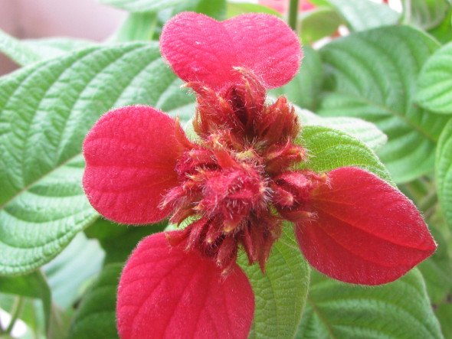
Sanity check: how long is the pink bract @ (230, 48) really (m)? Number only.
0.049

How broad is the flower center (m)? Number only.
0.046

